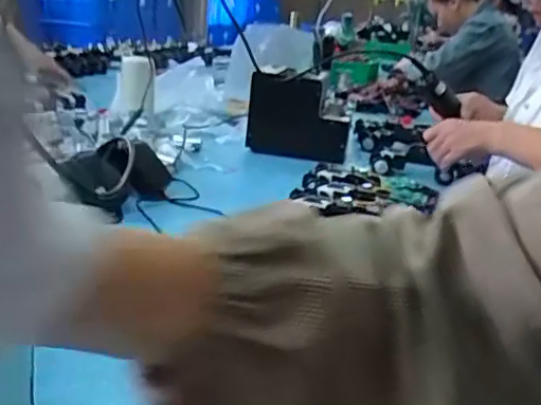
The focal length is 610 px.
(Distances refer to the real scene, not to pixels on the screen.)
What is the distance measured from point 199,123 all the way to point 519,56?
149.9cm

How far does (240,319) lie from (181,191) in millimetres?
621

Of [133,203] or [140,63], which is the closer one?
[133,203]

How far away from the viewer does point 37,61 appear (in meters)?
1.149

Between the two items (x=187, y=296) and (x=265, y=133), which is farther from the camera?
(x=265, y=133)

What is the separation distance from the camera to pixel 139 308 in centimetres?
20.0

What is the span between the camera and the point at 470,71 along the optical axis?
2141 millimetres

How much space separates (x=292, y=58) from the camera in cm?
148.5

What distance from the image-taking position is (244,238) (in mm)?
231

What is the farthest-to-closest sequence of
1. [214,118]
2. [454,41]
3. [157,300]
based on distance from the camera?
[454,41], [214,118], [157,300]

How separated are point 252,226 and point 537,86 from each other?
0.952 metres

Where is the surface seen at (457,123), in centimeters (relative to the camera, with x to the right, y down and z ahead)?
(29.3, -12.4, 92.8)

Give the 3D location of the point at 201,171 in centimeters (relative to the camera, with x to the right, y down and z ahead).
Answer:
(-10.5, -4.7, 94.2)

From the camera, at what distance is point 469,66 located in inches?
83.68

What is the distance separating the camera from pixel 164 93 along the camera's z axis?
3.910 feet

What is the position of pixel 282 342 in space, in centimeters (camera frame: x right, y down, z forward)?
(0.4, 5.2, 22.7)

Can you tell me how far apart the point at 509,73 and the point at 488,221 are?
2.132 m

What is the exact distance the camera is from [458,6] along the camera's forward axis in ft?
7.594

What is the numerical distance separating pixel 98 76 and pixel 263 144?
2.574 feet

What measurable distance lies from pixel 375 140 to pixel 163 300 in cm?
104.8

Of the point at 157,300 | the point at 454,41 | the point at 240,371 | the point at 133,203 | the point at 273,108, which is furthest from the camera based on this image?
the point at 454,41

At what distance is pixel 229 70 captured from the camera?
1516 mm
